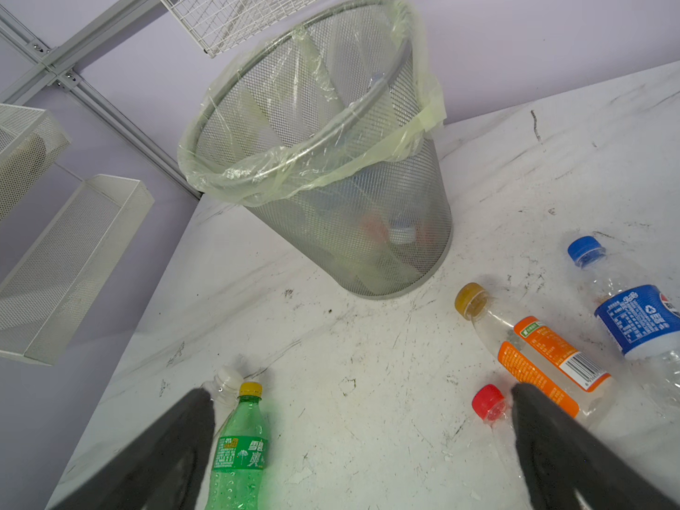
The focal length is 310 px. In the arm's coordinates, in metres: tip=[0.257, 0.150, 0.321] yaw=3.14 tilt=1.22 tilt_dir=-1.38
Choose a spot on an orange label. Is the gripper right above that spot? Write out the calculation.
Orange label: pixel (517, 363)
Spot straight below the gripper: (503, 472)
Offset right in the image ~ 0.042 m
Offset up in the image ~ 0.075 m
Image right, in the arm's axes = (cos(yaw), sin(yaw)) = (cos(3.14), sin(3.14)) = (-1.000, 0.002)
Image up, in the arm's axes = (-sin(yaw), cos(yaw)) = (-0.002, -1.000)
Move = offset right * image right + offset up * image up = 0.042 * (-1.000, 0.002) + 0.075 * (-0.002, -1.000) = (-0.042, -0.075) m
Target = tip + move = (0.257, 0.150) + (-0.042, -0.075) = (0.215, 0.075) m
Length of the move = sqrt((-0.042)**2 + (-0.075)**2) = 0.086 m
Lined up (within 0.02 m)? 0.086 >= 0.02, so no
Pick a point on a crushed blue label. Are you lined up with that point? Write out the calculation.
Crushed blue label: pixel (638, 315)
Spot straight below the gripper: (503, 472)
Offset right in the image ~ 0.149 m
Offset up in the image ~ 0.095 m
Image right, in the arm's axes = (cos(yaw), sin(yaw)) = (cos(3.14), sin(3.14)) = (-1.000, 0.002)
Image up, in the arm's axes = (-sin(yaw), cos(yaw)) = (-0.002, -1.000)
Move = offset right * image right + offset up * image up = 0.149 * (-1.000, 0.002) + 0.095 * (-0.002, -1.000) = (-0.149, -0.095) m
Target = tip + move = (0.257, 0.150) + (-0.149, -0.095) = (0.108, 0.055) m
Length of the move = sqrt((-0.149)**2 + (-0.095)**2) = 0.177 m
Lined up (within 0.02 m)? 0.177 >= 0.02, so no
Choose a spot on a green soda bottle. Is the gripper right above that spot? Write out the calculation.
Green soda bottle: pixel (240, 454)
Spot straight below the gripper: (503, 472)
Offset right in the image ~ -0.282 m
Offset up in the image ~ 0.024 m
Image right, in the arm's axes = (cos(yaw), sin(yaw)) = (cos(3.14), sin(3.14)) = (-1.000, 0.002)
Image up, in the arm's axes = (-sin(yaw), cos(yaw)) = (-0.002, -1.000)
Move = offset right * image right + offset up * image up = -0.282 * (-1.000, 0.002) + 0.024 * (-0.002, -1.000) = (0.282, -0.025) m
Target = tip + move = (0.257, 0.150) + (0.282, -0.025) = (0.539, 0.125) m
Length of the move = sqrt(0.282**2 + (-0.025)**2) = 0.283 m
Lined up (within 0.02 m)? 0.283 >= 0.02, so no
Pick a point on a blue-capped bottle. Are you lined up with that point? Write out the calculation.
Blue-capped bottle: pixel (678, 369)
Spot straight below the gripper: (503, 472)
Offset right in the image ~ 0.156 m
Offset up in the image ~ 0.053 m
Image right, in the arm's axes = (cos(yaw), sin(yaw)) = (cos(3.14), sin(3.14)) = (-1.000, 0.002)
Image up, in the arm's axes = (-sin(yaw), cos(yaw)) = (-0.002, -1.000)
Move = offset right * image right + offset up * image up = 0.156 * (-1.000, 0.002) + 0.053 * (-0.002, -1.000) = (-0.156, -0.053) m
Target = tip + move = (0.257, 0.150) + (-0.156, -0.053) = (0.101, 0.097) m
Length of the move = sqrt((-0.156)**2 + (-0.053)**2) = 0.165 m
Lined up (within 0.02 m)? 0.165 >= 0.02, so no
